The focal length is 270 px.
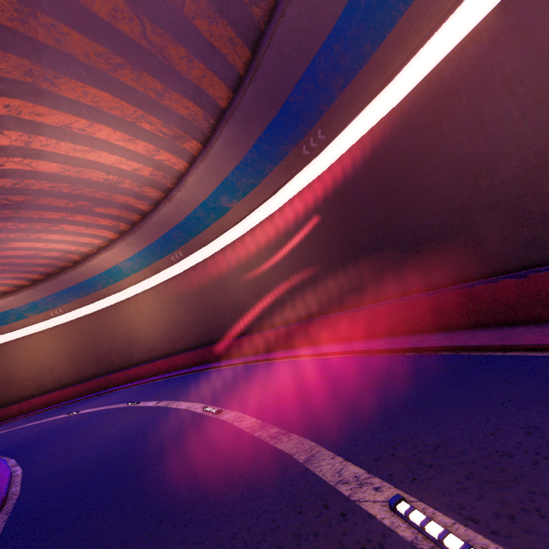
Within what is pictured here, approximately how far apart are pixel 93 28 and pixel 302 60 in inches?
262

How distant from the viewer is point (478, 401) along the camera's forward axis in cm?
443

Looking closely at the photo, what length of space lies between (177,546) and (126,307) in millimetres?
26145

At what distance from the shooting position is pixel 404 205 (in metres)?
9.76

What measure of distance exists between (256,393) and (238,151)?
11.3 meters

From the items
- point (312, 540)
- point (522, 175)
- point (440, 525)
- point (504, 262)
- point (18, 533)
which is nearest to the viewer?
point (440, 525)

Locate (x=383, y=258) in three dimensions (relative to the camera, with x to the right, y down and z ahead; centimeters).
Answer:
(432, -63, 1085)

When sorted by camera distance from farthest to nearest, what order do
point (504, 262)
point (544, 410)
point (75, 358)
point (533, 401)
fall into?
1. point (75, 358)
2. point (504, 262)
3. point (533, 401)
4. point (544, 410)

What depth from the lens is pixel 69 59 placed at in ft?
29.0

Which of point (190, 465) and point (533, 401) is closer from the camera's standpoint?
point (533, 401)

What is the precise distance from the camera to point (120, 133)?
1245cm

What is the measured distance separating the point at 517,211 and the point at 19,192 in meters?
20.5

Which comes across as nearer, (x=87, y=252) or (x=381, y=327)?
(x=381, y=327)

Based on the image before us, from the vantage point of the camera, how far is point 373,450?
13.2ft

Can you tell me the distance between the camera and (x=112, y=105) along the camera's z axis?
1097 centimetres

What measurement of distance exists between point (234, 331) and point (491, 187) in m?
16.3

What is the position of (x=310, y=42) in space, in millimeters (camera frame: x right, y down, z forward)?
(1229, -7819, 9250)

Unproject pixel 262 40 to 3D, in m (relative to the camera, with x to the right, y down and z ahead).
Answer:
(-0.43, -8.15, 9.57)

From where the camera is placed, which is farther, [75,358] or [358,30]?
[75,358]

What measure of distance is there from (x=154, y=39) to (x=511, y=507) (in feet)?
44.0

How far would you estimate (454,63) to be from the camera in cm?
760

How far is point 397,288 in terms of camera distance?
1061 cm

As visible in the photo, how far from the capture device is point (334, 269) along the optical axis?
13031mm
